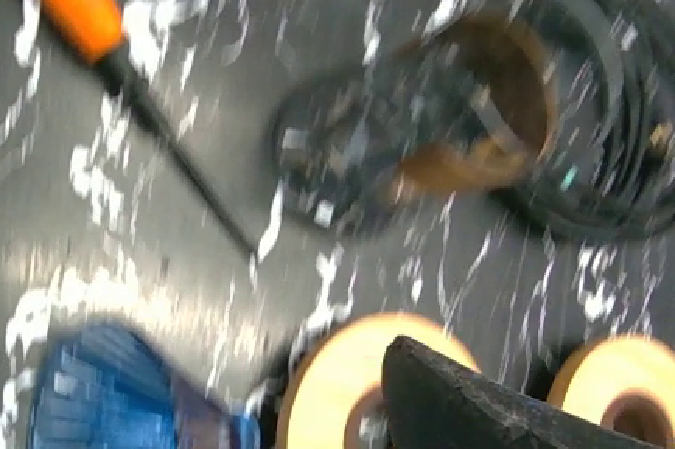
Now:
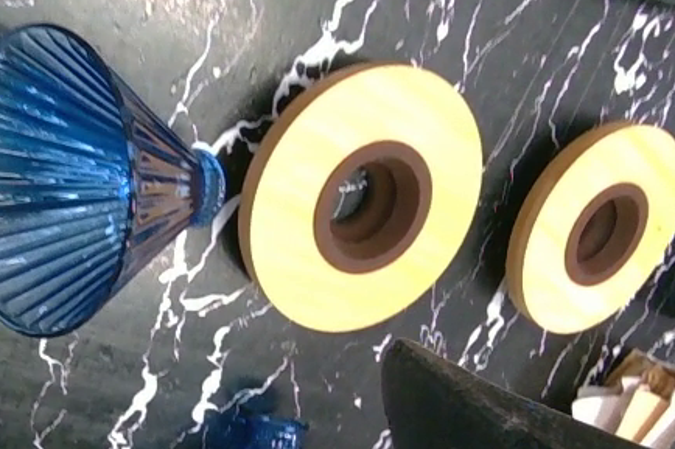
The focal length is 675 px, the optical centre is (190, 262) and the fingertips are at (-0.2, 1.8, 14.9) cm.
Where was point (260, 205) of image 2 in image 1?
out of view
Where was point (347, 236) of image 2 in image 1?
out of view
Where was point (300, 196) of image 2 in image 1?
[328, 438]
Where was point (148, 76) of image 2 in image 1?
[181, 359]
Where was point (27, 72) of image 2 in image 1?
[88, 357]
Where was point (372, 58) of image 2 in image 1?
[363, 315]
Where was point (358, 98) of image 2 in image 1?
[358, 346]
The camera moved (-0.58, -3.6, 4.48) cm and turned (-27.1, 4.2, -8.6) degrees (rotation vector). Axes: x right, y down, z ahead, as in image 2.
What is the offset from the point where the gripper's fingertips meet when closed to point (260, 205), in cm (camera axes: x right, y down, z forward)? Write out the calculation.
Same point in image 1: out of view, so can't triangulate
Depth ≈ 26.6 cm
Right of the camera = (x - centre x) * depth / focal length = (260 - 190) * 26.6 / 675 = 2.8 cm
Down from the camera = (y - centre y) * depth / focal length = (205 - 262) * 26.6 / 675 = -2.2 cm
Offset = (right, down, depth) - fingertips = (2.8, -2.2, 26.6) - (-0.2, 1.8, 14.9) = (3.0, -4.0, 11.7) cm
Between the fingers? no
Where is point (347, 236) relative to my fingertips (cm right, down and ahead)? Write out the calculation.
Same point in image 1: out of view, so can't triangulate
Depth ≈ 30.8 cm
Right of the camera = (x - centre x) * depth / focal length = (347 - 190) * 30.8 / 675 = 7.2 cm
Down from the camera = (y - centre y) * depth / focal length = (236 - 262) * 30.8 / 675 = -1.2 cm
Offset = (right, down, depth) - fingertips = (7.2, -1.2, 30.8) - (-0.2, 1.8, 14.9) = (7.4, -3.0, 15.9) cm
Between the fingers? no
